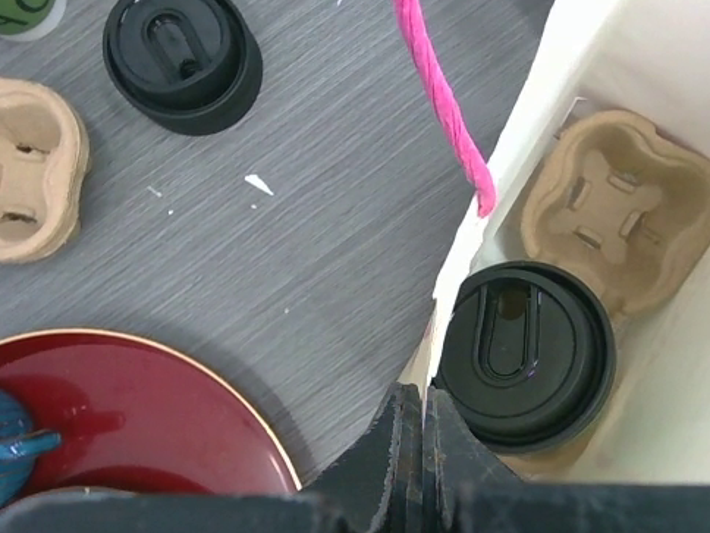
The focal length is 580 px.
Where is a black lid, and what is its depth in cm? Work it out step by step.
Location: (182, 53)
Edge pixels: (134, 105), (234, 5)
Span in the image = √((234 - 134)² + (105 - 5)²) = 141 px
Physical span ≈ 8.7 cm
Distance = focal length × physical span / span in the image = 580 × 8.7 / 141 = 35.8 cm
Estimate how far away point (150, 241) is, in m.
0.38
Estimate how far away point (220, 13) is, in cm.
34.4
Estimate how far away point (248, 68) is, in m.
0.36
